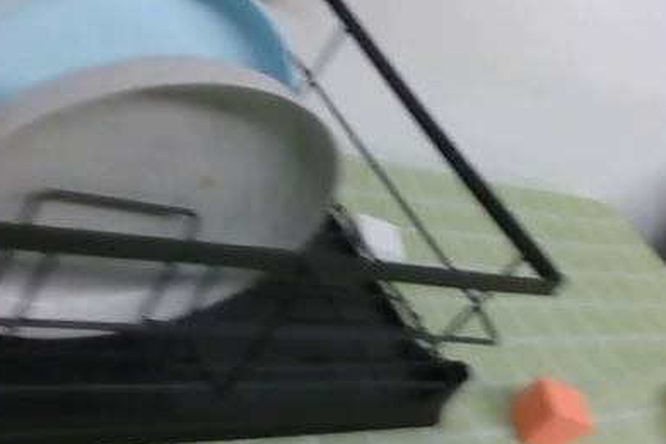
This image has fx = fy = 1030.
Would a 2.7 centimeters gap between the fingers be wide enough for the orange cube located at (552, 415)? Answer in JSON.
Answer:
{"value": false}
Against the rack located at (320, 350), is the orange cube located at (552, 415) positioned right or left in this shot? Answer in JSON.
Answer:
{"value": "right"}
